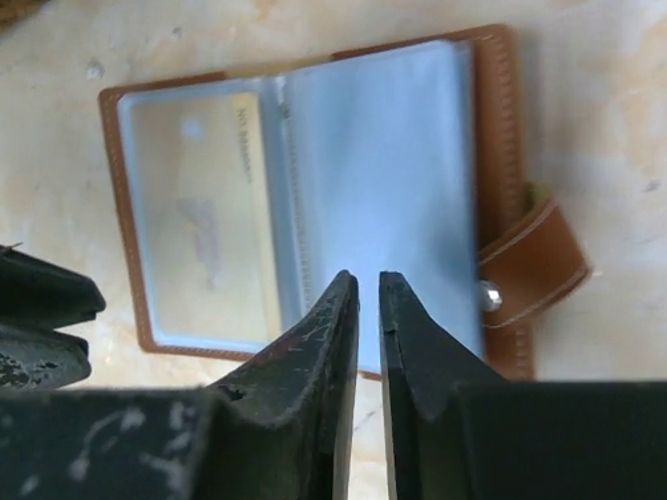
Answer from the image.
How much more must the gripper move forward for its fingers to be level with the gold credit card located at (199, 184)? The along-axis distance from the fingertips to the gold credit card located at (199, 184) works out to 55 mm.
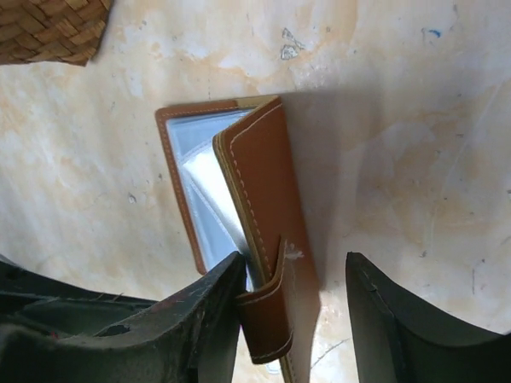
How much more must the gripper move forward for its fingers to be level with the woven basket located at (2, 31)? The along-axis distance from the fingertips to the woven basket located at (2, 31) works out to 87 mm.
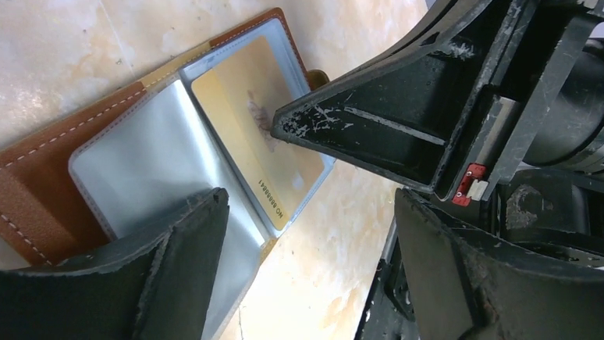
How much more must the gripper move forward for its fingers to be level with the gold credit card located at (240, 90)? The along-axis distance from the fingertips to the gold credit card located at (240, 90) works out to 40 mm.
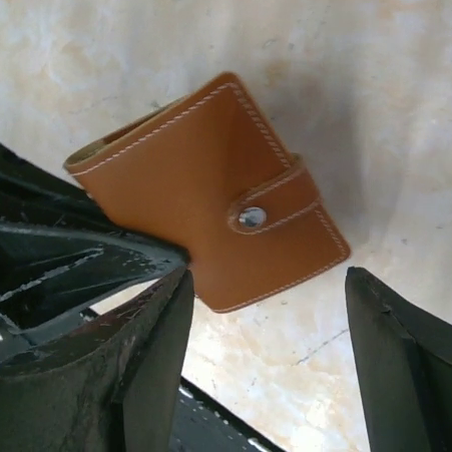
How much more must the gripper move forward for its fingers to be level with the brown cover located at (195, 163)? The along-axis distance from the fingertips to the brown cover located at (195, 163) works out to 38 mm.
